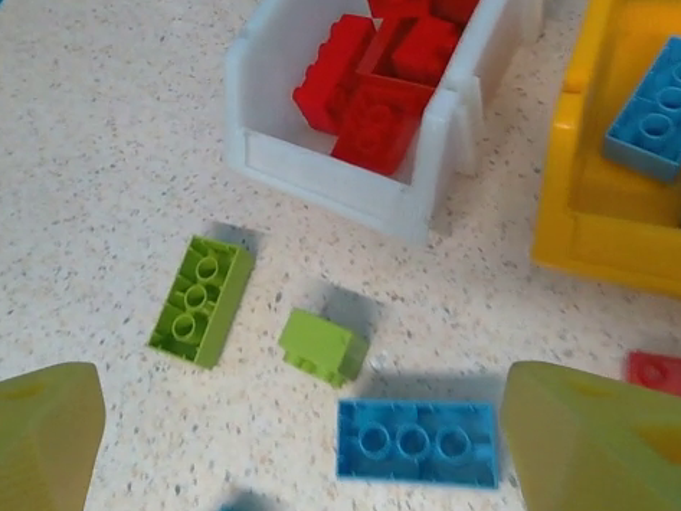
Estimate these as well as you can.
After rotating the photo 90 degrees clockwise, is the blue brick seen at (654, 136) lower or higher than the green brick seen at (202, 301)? lower
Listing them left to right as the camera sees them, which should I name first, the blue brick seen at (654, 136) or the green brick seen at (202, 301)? the green brick
